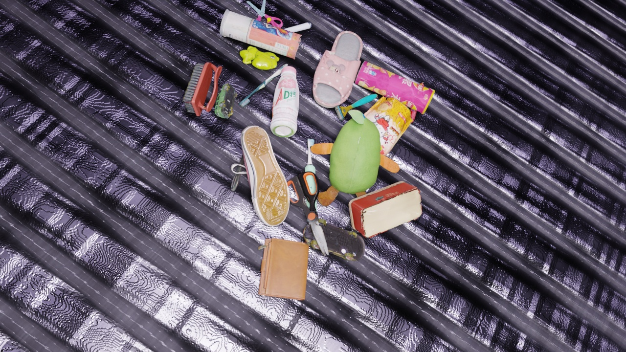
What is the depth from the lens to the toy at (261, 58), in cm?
122.3
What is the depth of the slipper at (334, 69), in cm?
125.7
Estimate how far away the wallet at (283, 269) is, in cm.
102.0
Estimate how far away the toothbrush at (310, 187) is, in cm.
112.4
